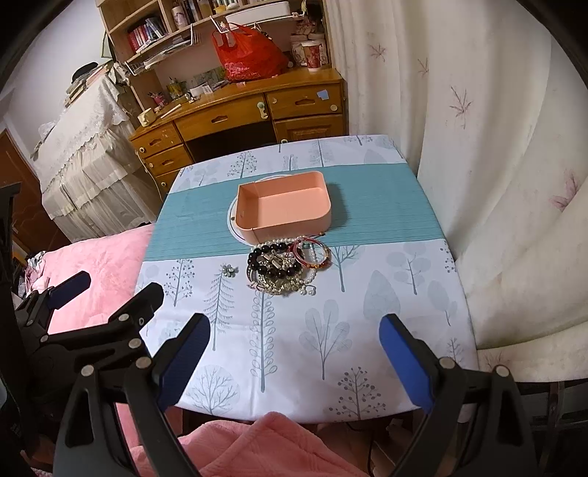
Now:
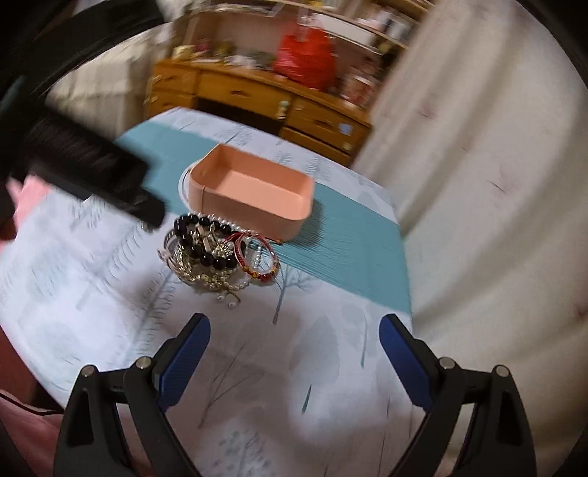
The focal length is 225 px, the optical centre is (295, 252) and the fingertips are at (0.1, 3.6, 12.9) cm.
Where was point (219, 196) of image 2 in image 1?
[265, 228]
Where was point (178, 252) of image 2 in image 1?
[261, 279]
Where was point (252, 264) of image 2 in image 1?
[311, 259]
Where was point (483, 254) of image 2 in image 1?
[472, 174]
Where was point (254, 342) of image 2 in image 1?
[335, 309]
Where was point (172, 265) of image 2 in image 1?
[261, 289]
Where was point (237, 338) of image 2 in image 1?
[324, 311]
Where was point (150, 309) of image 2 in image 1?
[262, 322]
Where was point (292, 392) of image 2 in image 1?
[373, 331]
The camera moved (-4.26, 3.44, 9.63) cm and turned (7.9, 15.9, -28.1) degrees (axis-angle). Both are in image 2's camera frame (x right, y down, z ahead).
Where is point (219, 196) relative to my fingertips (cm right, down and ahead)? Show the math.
In image 1: (265, 228)
Lens distortion: too large to triangulate
Depth ≈ 26.7 cm
Right of the camera ≈ -9.5 cm
Down from the camera ≈ -7.0 cm
From the fingertips = (right, down, depth) − fingertips = (-9.5, -7.0, 26.7) − (0.1, 3.6, 12.9) = (-9.6, -10.6, 13.8) cm
Would closing now pinch that exact spot? no
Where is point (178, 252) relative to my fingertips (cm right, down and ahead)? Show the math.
In image 1: (261, 279)
Lens distortion: significant, but it mostly cancels in the depth
Without the rotation = (261, 279) rotated by (-7.9, -15.9, 28.1) degrees = (175, 276)
Disparity in y = 276 − 252 = 24 px
Pixels from centre = 276 − 252 = 24 px
Depth = (focal length × move down − pixels from centre × move ahead) ÷ disparity = (225 × 3.44 − 24 × 9.63) ÷ 24 = (774 − 231.12) ÷ 24 = 542.88 ÷ 24 = 22.6 cm
Right of the camera ≈ -12.9 cm
Down from the camera ≈ 0.0 cm
From the fingertips = (right, down, depth) − fingertips = (-12.9, 0.0, 22.6) − (0.1, 3.6, 12.9) = (-13.0, -3.6, 9.7) cm
Would closing now pinch that exact spot? no
